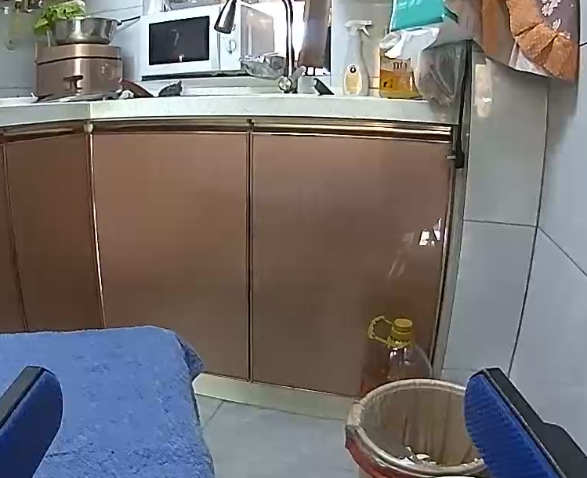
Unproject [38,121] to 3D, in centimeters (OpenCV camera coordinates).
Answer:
(-57.0, -26.6, 95.6)

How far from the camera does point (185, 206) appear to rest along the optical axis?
113.8 centimetres

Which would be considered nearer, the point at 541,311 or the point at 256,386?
the point at 541,311

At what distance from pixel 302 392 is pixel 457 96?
2.624 ft

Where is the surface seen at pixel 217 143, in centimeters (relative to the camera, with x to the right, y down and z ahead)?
(-17.2, -21.8, 107.9)

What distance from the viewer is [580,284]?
1.808 ft

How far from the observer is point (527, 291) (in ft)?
2.684

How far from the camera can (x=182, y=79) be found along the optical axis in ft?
5.261

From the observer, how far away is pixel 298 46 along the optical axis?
147.3 cm

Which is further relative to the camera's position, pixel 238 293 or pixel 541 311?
pixel 238 293

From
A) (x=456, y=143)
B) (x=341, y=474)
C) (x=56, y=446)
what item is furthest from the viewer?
(x=341, y=474)

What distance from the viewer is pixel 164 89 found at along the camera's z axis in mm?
1576

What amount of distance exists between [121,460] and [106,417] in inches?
2.87

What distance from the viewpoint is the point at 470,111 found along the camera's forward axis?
0.774m

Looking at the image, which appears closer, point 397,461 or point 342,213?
point 397,461

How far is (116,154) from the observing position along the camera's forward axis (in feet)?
3.767

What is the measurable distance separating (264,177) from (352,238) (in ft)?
0.776

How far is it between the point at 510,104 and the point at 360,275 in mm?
506

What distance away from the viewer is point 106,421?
45.0 cm

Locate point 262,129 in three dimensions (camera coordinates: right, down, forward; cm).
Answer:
(-6.6, -24.2, 104.7)

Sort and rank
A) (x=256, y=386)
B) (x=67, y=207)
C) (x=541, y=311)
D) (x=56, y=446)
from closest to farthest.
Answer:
(x=56, y=446), (x=541, y=311), (x=67, y=207), (x=256, y=386)

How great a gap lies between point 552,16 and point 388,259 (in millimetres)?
627

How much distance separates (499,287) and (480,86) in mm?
360
